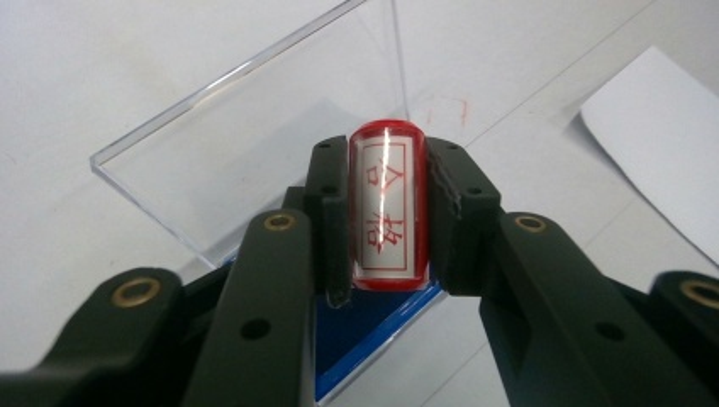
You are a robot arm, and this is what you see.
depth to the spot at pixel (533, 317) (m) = 0.062
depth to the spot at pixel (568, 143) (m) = 0.240
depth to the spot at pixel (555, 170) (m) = 0.234
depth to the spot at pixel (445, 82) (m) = 0.249
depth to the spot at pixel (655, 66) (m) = 0.260
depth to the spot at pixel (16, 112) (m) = 0.226
